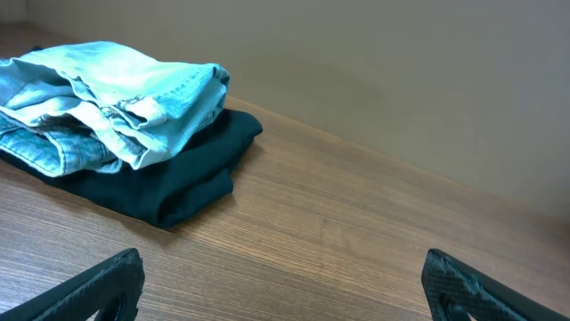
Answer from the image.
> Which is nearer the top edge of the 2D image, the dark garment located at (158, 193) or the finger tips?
The dark garment located at (158, 193).
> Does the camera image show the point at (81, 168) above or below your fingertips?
Above.
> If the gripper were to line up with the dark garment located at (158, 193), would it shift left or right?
Left.
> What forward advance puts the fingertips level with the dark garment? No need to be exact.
16 cm.
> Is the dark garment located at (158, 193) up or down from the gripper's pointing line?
Down.
